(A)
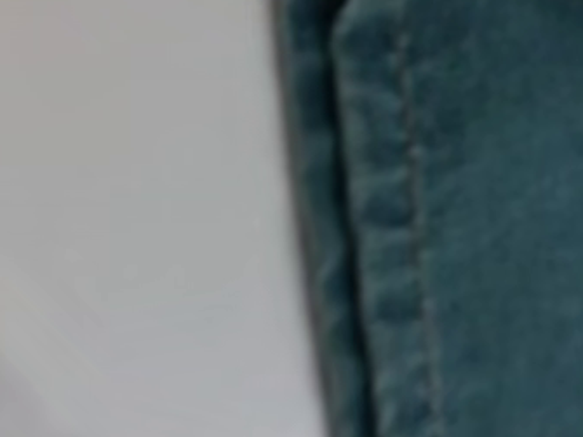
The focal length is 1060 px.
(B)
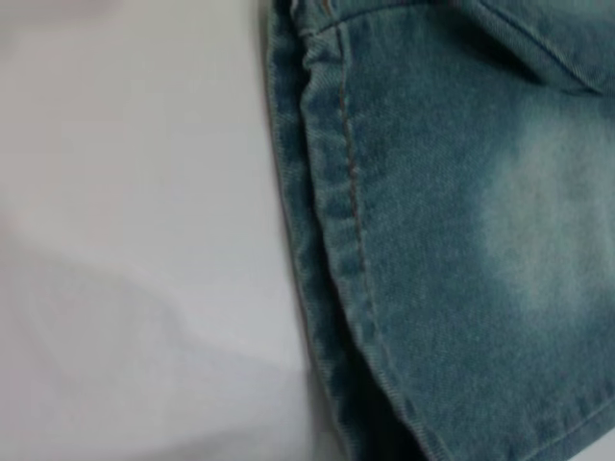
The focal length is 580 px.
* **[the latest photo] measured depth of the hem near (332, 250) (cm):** 17.0
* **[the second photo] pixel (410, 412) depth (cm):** 18.6
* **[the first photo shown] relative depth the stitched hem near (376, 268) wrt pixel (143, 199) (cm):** 2.4
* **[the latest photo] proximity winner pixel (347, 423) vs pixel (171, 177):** pixel (171, 177)
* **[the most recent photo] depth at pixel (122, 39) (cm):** 13.6
